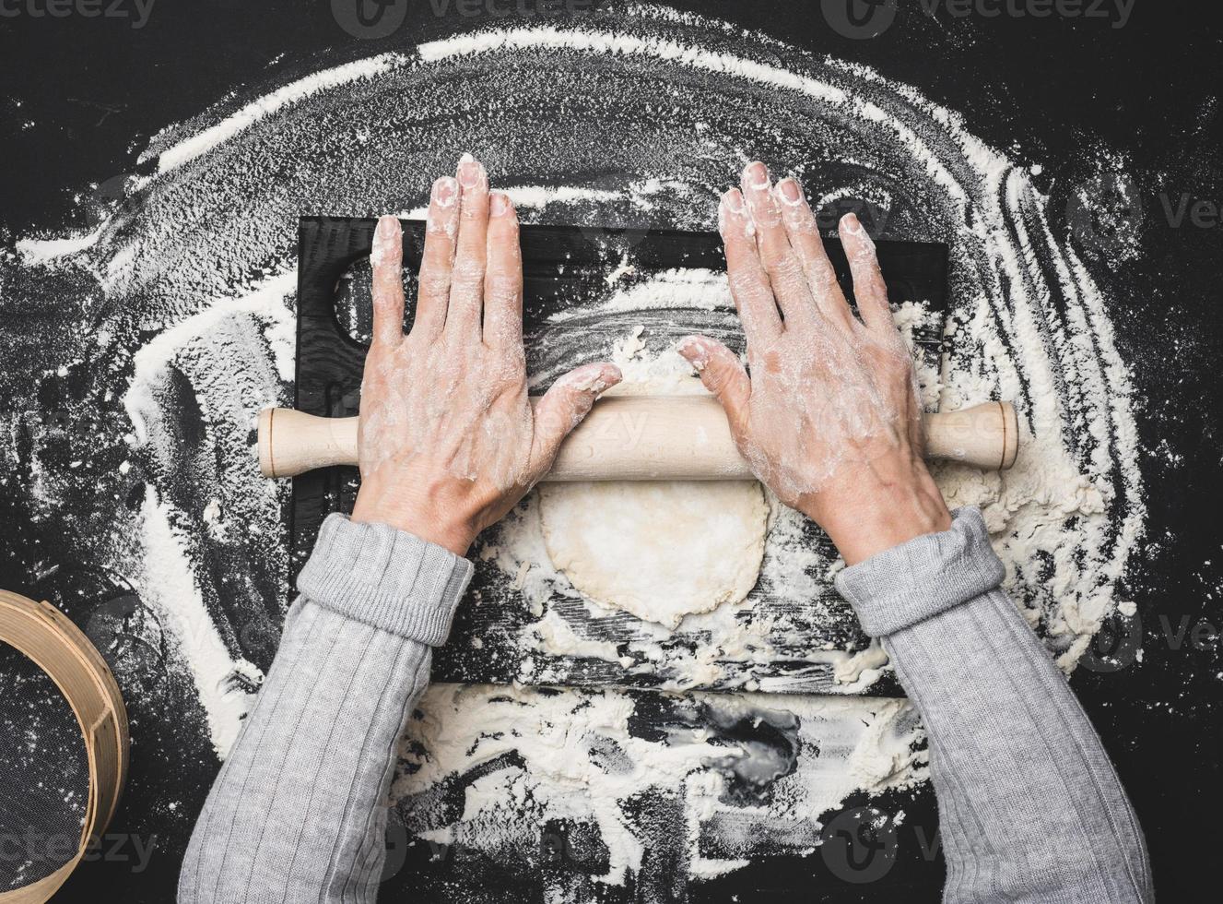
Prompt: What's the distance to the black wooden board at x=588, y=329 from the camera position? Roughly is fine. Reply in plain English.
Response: I'd say 586 mm.

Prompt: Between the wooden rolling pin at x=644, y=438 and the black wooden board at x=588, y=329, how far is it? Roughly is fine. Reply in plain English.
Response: About 83 mm apart.

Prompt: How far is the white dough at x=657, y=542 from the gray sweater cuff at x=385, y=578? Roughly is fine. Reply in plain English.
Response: 155 mm

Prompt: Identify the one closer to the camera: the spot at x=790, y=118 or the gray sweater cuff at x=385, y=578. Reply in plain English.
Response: The gray sweater cuff at x=385, y=578.

